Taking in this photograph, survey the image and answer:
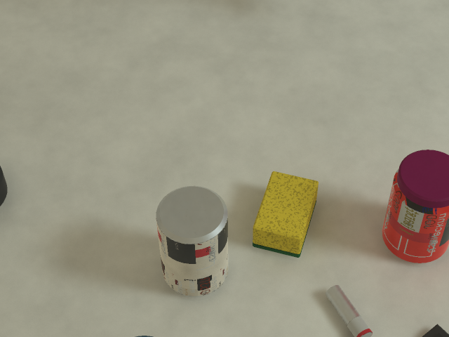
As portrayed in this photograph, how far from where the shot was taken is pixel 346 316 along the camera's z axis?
92.8 centimetres

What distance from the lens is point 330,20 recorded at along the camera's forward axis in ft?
4.098

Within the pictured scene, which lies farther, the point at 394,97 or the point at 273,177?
the point at 394,97

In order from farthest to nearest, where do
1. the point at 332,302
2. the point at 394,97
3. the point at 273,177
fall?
1. the point at 394,97
2. the point at 273,177
3. the point at 332,302

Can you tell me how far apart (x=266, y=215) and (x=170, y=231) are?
14.3 centimetres

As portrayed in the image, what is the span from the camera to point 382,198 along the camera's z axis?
3.434 feet

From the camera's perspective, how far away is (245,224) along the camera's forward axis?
102.4 cm

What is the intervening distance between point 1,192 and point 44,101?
0.171 metres

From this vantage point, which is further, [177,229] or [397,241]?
[397,241]

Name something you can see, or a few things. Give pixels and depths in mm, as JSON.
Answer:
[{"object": "battery", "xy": [348, 312], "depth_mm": 928}, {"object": "sponge", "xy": [285, 214], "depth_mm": 985}]

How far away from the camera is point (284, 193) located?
100.4 centimetres

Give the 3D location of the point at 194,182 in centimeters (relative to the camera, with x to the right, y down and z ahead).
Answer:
(-3.6, 1.7, 106.5)

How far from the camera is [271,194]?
100.3cm

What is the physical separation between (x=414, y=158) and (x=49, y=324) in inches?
16.94

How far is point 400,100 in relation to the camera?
1149 mm

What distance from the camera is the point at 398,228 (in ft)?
3.129

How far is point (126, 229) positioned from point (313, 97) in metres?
0.313

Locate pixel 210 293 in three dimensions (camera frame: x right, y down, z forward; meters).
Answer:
(-0.016, 0.137, 0.961)
